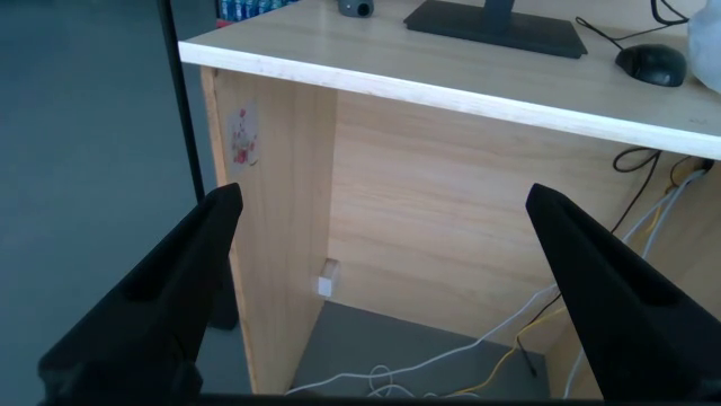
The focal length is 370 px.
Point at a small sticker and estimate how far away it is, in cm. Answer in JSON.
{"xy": [241, 137], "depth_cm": 47.0}
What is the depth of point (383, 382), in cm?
105.2
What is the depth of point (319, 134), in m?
0.747
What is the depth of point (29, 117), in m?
2.003
